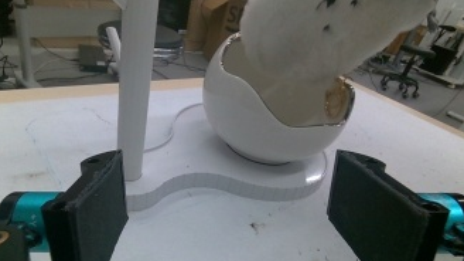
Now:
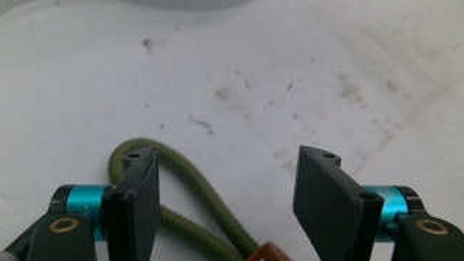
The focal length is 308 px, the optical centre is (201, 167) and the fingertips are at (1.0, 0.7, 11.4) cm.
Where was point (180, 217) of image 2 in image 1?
out of view
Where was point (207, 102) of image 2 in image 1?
out of view
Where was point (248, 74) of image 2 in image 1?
[326, 251]
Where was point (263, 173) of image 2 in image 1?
out of view
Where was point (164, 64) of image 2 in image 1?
[269, 242]
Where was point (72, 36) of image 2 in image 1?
[205, 219]
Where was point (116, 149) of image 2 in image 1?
out of view
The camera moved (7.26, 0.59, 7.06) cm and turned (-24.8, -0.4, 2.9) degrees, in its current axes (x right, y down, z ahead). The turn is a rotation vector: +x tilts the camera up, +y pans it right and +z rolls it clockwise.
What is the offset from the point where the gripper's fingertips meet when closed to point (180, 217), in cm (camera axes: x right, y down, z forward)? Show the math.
In image 1: out of view, so can't triangulate
Estimated depth ≈ 11.8 cm
Right of the camera = (x − centre x) × depth / focal length = (180 − 201) × 11.8 / 308 = -0.8 cm
Down from the camera = (y − centre y) × depth / focal length = (217 − 167) × 11.8 / 308 = 1.9 cm
Offset = (right, down, depth) − fingertips = (-0.8, 1.9, 11.8) − (1.0, 0.7, 11.4) = (-1.8, 1.2, 0.4) cm
Would the fingertips close on that exact spot? maybe
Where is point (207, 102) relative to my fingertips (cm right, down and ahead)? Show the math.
In image 1: out of view, so can't triangulate
Estimated depth ≈ 15.4 cm
Right of the camera = (x − centre x) × depth / focal length = (207 − 201) × 15.4 / 308 = 0.3 cm
Down from the camera = (y − centre y) × depth / focal length = (102 − 167) × 15.4 / 308 = -3.2 cm
Offset = (right, down, depth) − fingertips = (0.3, -3.2, 15.4) − (1.0, 0.7, 11.4) = (-0.7, -3.9, 4.0) cm
Would the fingertips close on that exact spot? no
